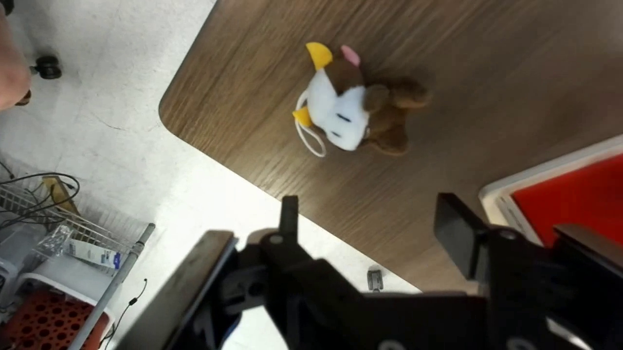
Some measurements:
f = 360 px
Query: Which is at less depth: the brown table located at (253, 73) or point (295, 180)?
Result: The brown table located at (253, 73), I think.
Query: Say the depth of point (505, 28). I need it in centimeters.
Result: Depth: 18.3 centimeters.
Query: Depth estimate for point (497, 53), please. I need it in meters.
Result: The camera is 0.190 meters from point (497, 53).
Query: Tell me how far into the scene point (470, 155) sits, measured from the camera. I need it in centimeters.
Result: The depth is 22.6 centimeters.
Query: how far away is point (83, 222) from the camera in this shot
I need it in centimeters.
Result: Roughly 126.5 centimeters.
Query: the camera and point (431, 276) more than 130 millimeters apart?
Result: Yes.
